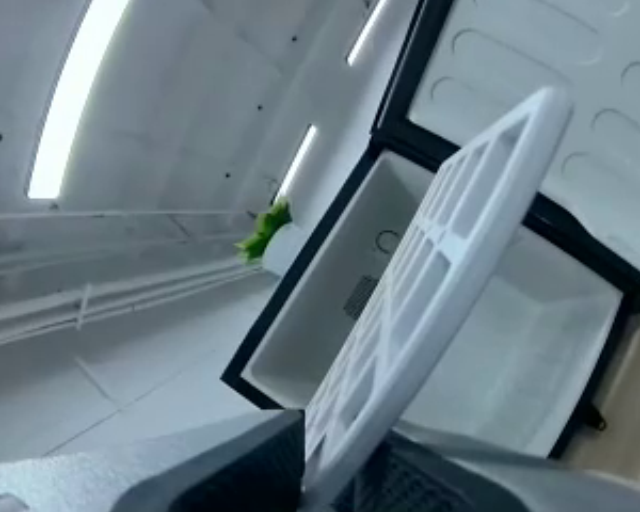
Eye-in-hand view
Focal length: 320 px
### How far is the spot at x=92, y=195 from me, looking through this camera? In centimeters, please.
I'd estimate 244.8 centimeters.

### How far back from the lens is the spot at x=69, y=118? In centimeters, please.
That's 137.3 centimeters.

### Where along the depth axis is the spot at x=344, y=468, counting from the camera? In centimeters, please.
About 8.7 centimeters from the camera.

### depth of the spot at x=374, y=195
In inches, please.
Estimated at 18.3 inches.

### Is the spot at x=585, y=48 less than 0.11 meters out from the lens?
no

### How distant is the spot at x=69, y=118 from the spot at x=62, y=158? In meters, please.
approx 0.221 meters

